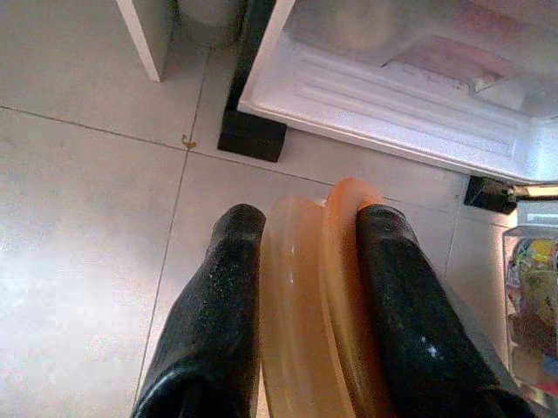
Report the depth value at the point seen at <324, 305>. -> It's about 7.2 cm away.
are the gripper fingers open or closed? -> closed, or nearly so
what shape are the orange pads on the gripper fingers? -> long strips with rounded tips
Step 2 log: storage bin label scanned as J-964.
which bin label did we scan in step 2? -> J-964
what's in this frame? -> A wrist-camera view of black gripper jaws with translucent orange pads held together over a pale tiled floor, with the open fridge or drawer-like white unit on black feet at the top and a clear container of colorful items on the right.
